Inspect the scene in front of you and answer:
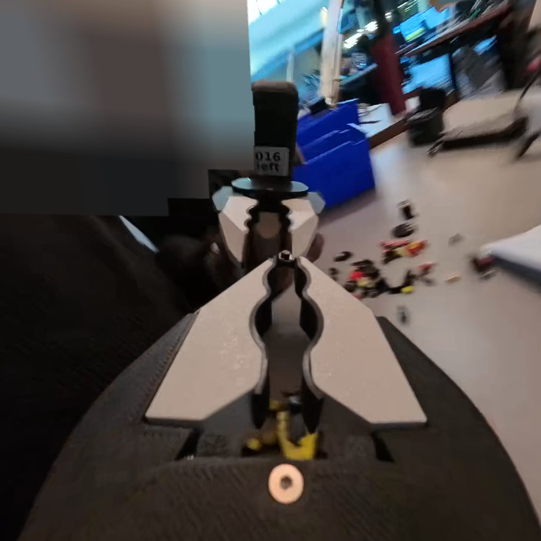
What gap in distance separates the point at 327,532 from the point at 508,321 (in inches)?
9.77

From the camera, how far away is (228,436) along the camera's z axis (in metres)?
0.07

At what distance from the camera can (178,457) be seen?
57 millimetres

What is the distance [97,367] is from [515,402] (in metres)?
0.27

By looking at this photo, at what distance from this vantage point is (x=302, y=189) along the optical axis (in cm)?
27.3

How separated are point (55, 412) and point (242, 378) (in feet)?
0.52

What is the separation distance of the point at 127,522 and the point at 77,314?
197 millimetres

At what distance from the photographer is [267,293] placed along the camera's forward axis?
0.10 metres

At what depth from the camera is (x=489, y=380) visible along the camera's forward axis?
186mm

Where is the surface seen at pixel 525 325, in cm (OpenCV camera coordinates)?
(19.4, 4.2, 20.4)

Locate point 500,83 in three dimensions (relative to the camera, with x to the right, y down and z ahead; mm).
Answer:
(1834, -1474, 2244)

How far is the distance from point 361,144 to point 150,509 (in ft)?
1.94

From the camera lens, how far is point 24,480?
5.73 inches

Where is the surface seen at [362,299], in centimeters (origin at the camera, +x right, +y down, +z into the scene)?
(10.6, 3.4, 31.8)

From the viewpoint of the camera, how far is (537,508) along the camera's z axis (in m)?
0.13

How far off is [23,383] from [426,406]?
19.7cm

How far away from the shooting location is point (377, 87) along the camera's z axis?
3947mm

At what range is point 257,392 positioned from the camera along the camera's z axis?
6.9 centimetres
